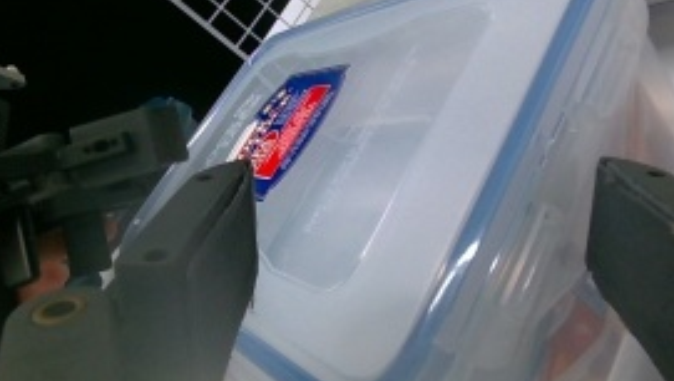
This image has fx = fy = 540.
<question>How far away from the viewer does the container at (433, 148) sit? Reply in plain English.</question>
<answer>The depth is 11.4 cm.</answer>
<question>Calculate the distance from the spot at (324, 148) to the container at (433, 148). Reply in plain English.</question>
<answer>The distance is about 4.3 cm.</answer>
<question>how far away is the spot at (182, 31) from the spot at (486, 155)
Reply in plain English.</question>
<answer>Best guess: 128.0 cm.</answer>
